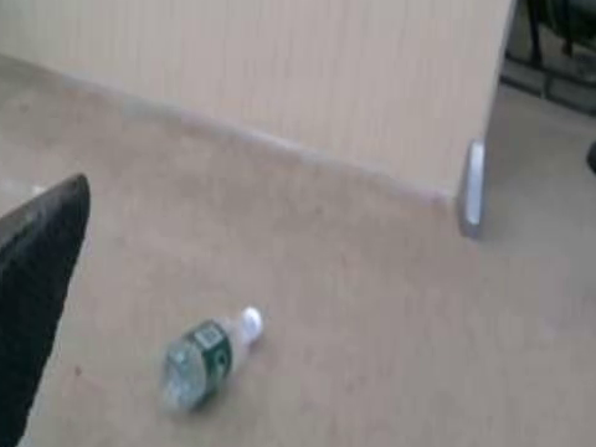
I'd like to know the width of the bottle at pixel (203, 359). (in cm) Roughly 6.6 centimetres.
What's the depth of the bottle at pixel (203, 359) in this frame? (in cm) I'd say 66.9 centimetres.
